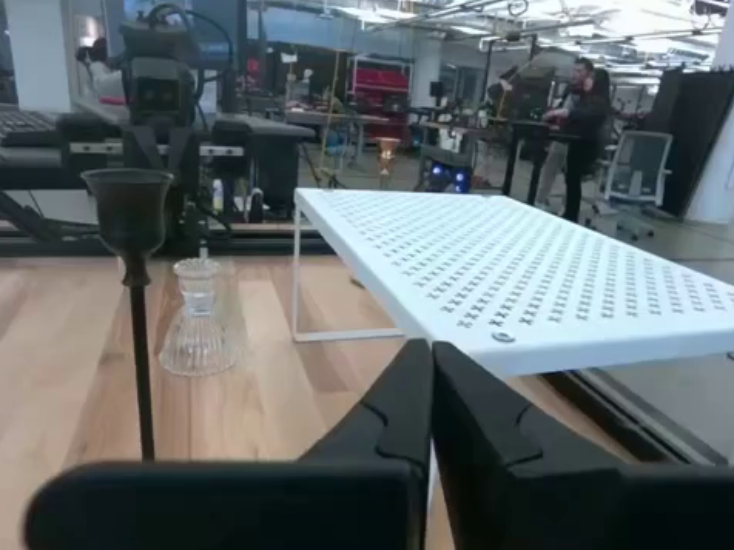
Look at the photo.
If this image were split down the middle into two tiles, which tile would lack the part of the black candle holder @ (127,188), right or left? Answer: right
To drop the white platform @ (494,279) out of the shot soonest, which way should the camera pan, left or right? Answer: left
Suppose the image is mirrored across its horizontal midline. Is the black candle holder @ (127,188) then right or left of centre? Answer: left
